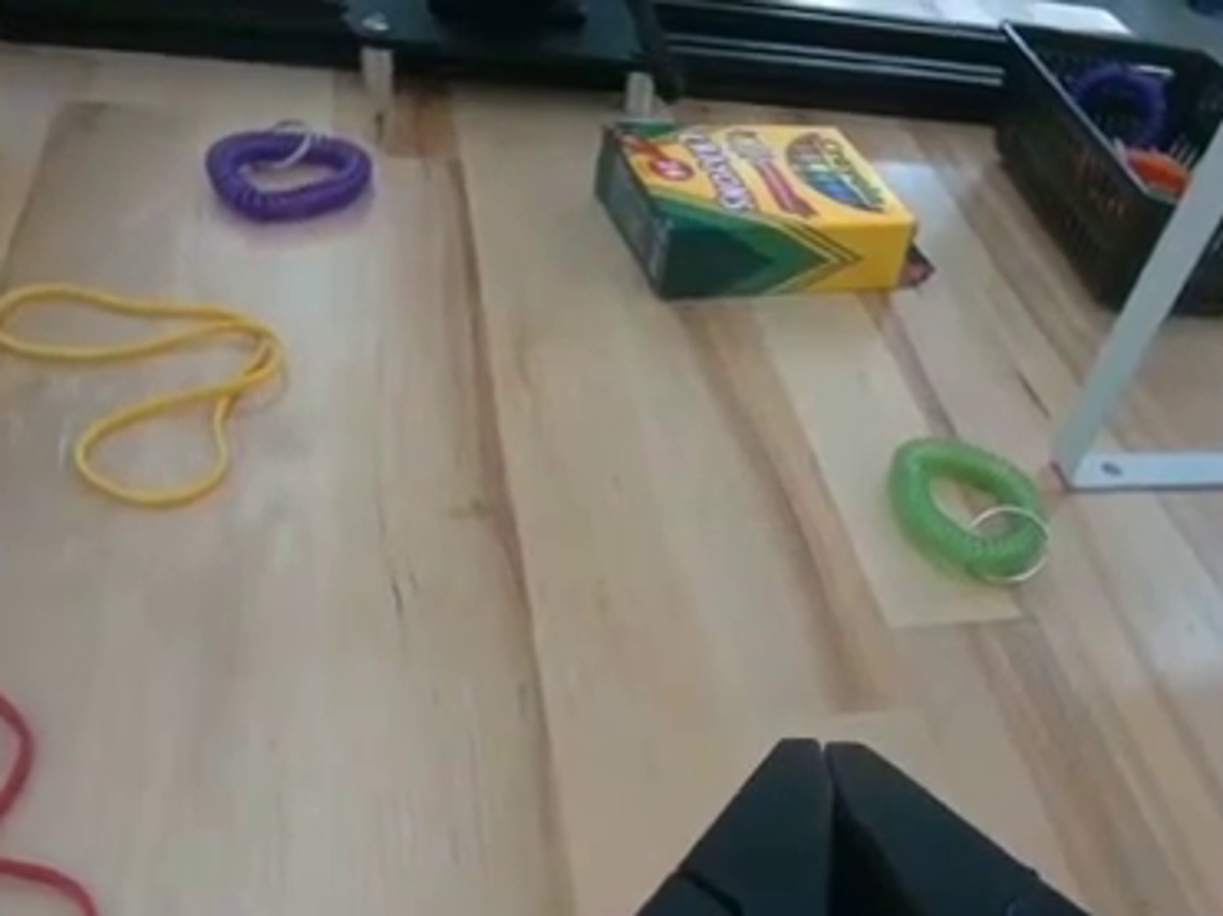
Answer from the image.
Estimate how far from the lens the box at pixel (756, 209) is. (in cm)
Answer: The camera is 36.5 cm from the box at pixel (756, 209).
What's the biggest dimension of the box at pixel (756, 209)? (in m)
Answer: Maybe 0.107 m.
